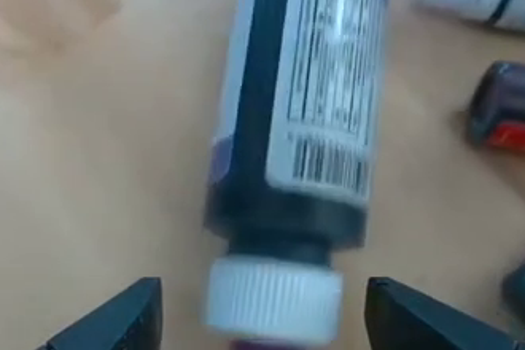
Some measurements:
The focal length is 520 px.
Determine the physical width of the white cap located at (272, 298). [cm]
1.5 cm

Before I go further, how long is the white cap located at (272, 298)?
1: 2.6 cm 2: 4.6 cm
1

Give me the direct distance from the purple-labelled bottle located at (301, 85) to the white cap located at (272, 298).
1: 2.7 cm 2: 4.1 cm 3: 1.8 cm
2

